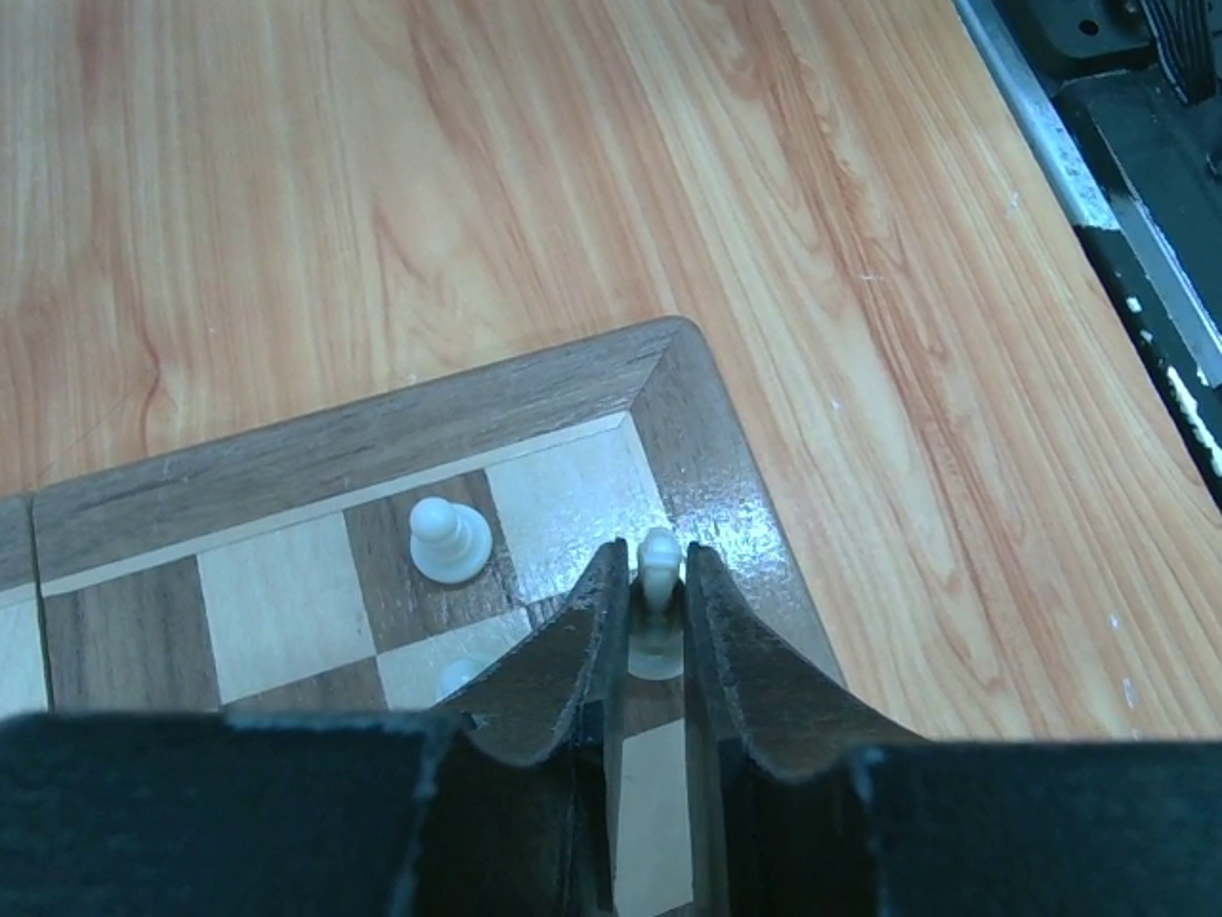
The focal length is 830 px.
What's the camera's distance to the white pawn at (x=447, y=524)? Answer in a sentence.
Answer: That's 16 centimetres.
